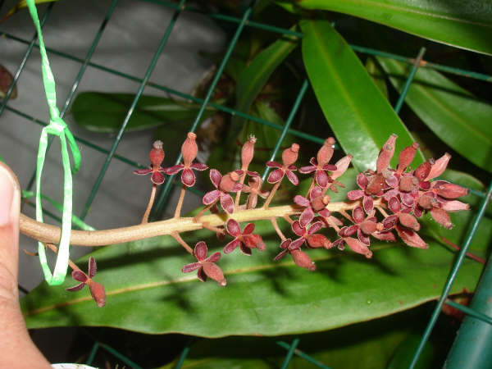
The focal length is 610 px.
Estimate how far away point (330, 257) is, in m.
0.19
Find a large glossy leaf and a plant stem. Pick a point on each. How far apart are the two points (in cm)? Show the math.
Large glossy leaf: at (251, 287), depth: about 18.4 cm
Plant stem: at (162, 226), depth: about 14.1 cm
Difference in the image plane: about 3.0 cm
Depth difference = 18.4 - 14.1 = 4.3 cm
Total distance = sqrt(difference in the image plane^2 + depth difference^2) = sqrt(3.0^2 + 4.3^2) = 5.2 cm
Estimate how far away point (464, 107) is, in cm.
22.2
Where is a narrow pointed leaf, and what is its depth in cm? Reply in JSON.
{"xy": [350, 96], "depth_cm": 19.9}
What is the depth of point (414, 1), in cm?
19.0
